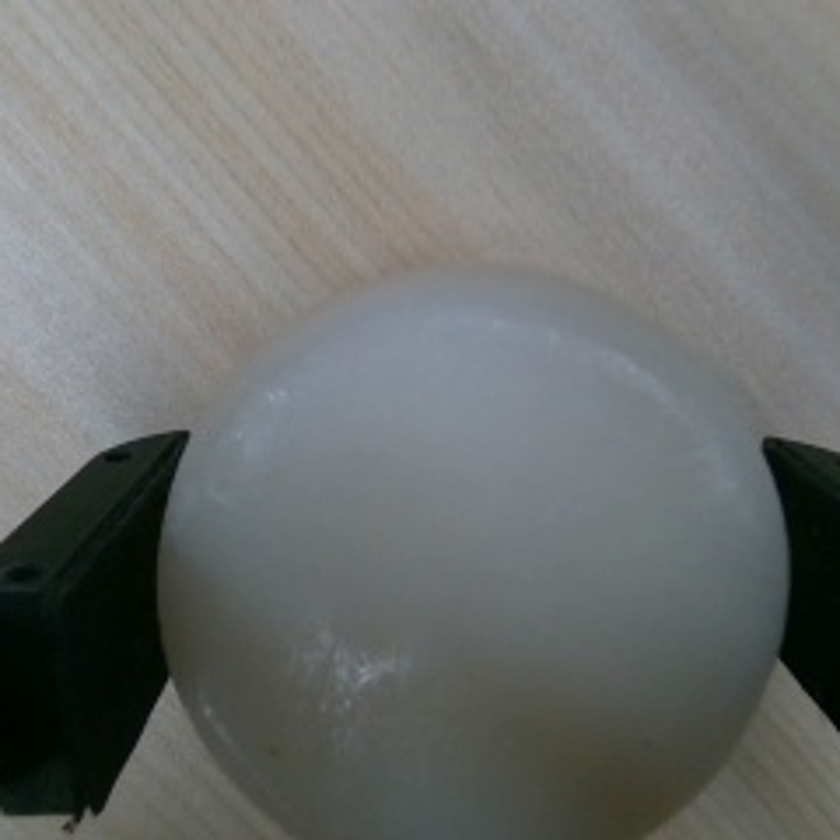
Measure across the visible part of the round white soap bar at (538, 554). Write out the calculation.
Actual size ≈ 6.3 cm
Endpoints: (162, 554), (785, 554)
Size in pixels = 785 - 162 = 623 px
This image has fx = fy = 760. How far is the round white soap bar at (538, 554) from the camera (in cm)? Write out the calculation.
Distance from the camera = focal length · actual size / size in pixels = 760 · 6.3 / 623 = 7.7 cm
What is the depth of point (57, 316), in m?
0.104
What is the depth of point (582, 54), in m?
0.100
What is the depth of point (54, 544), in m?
0.069
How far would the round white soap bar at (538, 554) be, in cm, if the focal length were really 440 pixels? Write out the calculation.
Distance from the camera = focal length · actual size / size in pixels = 440 · 6.3 / 623 = 4.4 cm
